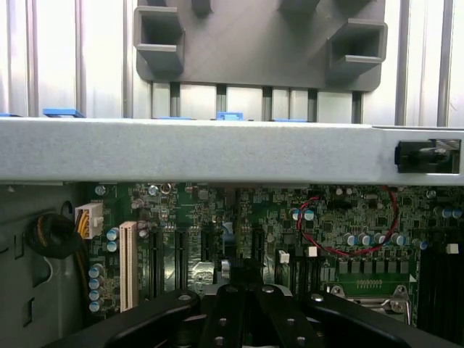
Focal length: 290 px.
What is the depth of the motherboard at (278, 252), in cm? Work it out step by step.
Physical size ≈ 27.5 cm
Edge pixels: (88, 250), (420, 255)
Size in pixels = √((420 - 88)² + (255 - 250)²) = 332 px
Depth = focal length × physical size / size in pixels = 290 × 27.5 / 332 = 24.0 cm
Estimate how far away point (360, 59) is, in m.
0.206
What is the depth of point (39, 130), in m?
0.074
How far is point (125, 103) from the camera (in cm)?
24.3
